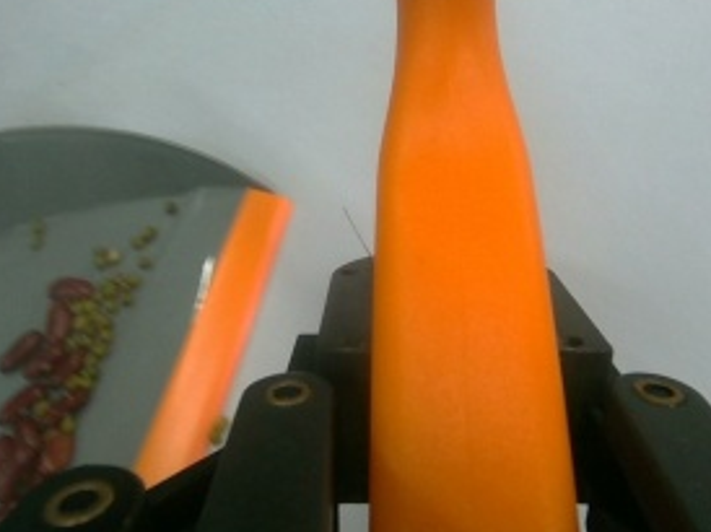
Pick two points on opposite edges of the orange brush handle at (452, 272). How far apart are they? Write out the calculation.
Actual span ≈ 2.3 cm
Endpoints: (374, 272), (543, 272)
Span in pixels = 543 - 374 = 169 px
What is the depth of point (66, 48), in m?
0.281
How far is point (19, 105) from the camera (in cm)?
26.5
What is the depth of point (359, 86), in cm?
23.9
